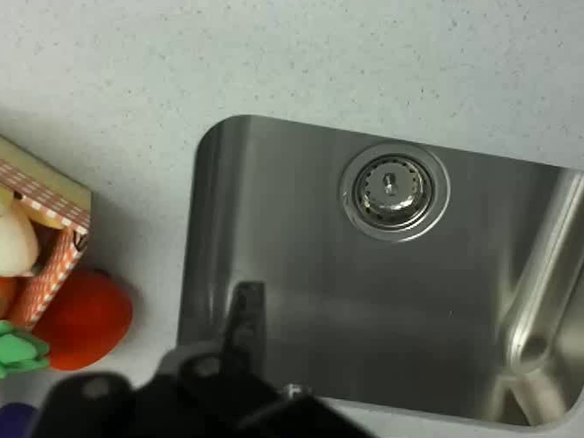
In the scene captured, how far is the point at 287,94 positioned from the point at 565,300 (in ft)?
1.118

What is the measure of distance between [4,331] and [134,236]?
0.459 feet

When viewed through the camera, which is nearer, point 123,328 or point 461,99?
point 461,99

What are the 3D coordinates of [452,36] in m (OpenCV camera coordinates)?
(0.115, -0.131, 0.453)

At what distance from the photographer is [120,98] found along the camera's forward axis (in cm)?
48.4

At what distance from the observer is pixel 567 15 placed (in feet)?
1.455

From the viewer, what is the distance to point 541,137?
48.2 cm

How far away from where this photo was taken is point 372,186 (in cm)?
59.4

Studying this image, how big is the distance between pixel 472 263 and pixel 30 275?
1.294 ft

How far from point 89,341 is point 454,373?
0.360m

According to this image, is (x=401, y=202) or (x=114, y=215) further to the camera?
(x=401, y=202)

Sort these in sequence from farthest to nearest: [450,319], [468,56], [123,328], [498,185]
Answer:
[450,319], [498,185], [123,328], [468,56]

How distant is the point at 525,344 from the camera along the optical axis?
63.4 cm

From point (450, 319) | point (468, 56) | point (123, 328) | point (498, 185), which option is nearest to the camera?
point (468, 56)

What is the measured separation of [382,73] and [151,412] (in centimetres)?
39.3

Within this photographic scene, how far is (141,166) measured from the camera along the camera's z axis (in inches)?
19.93

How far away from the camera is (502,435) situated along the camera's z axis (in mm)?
608

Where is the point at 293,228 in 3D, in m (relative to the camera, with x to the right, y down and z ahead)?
(0.001, 0.009, 0.596)

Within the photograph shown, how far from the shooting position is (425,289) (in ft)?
2.054

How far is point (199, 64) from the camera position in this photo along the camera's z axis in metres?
0.470

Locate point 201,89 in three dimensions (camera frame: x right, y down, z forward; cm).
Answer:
(-6.7, -9.7, 47.8)

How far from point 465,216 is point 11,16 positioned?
416mm
